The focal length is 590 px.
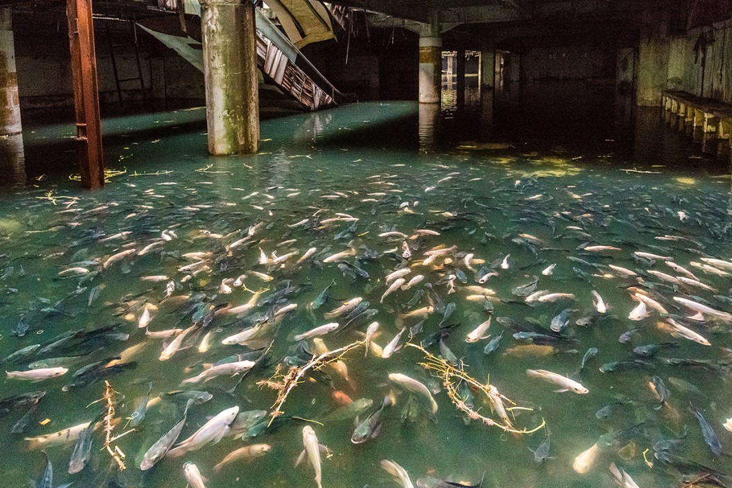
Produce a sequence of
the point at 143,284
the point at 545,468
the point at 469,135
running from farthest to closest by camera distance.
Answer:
the point at 469,135 > the point at 143,284 > the point at 545,468

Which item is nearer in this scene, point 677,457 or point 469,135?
point 677,457

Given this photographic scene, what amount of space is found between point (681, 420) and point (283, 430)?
2308 millimetres

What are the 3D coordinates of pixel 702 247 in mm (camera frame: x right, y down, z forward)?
(3722, 43, 6469)

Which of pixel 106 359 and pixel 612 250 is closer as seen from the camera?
pixel 106 359

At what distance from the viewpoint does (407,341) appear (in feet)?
14.7

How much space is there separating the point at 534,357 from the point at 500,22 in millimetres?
27988

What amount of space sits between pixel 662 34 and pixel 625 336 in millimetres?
24785

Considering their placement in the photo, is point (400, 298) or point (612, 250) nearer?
point (400, 298)

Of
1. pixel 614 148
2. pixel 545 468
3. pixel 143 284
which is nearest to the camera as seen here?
pixel 545 468

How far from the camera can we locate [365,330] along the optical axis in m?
4.68

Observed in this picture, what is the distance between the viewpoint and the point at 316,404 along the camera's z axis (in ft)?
12.1

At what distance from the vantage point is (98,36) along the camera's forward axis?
2905 centimetres

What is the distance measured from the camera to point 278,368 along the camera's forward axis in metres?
4.07

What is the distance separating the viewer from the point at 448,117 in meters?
23.9

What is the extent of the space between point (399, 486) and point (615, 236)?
5.18 m

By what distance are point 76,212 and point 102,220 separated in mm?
807

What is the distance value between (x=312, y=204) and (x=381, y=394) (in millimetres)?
5537

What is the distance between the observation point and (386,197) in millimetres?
9431

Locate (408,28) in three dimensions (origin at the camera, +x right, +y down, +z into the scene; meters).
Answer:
(1.95, -9.76, 26.76)

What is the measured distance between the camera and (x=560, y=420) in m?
3.42

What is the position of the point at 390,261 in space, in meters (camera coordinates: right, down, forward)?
(0.26, 0.19, 6.25)

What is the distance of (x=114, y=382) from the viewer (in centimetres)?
393
